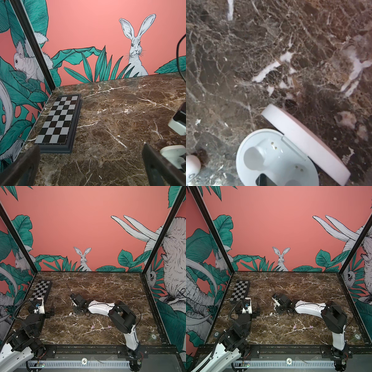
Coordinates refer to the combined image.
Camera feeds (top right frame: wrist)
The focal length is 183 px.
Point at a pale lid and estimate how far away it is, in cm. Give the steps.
Location: (307, 144)
Opposite edges: (267, 106), (348, 178)
Apparent span = √((348 - 267)² + (178 - 106)²) = 108 px
Real span ≈ 5.5 cm
Distance from the camera = focal length × real span / apparent span = 183 × 5.5 / 108 = 9.3 cm
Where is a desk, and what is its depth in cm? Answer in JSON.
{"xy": [295, 11], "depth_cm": 15.8}
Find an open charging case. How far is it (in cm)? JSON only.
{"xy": [308, 180], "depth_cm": 12.0}
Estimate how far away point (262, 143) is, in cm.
12.4
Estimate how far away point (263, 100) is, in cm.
14.7
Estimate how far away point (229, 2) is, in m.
0.161
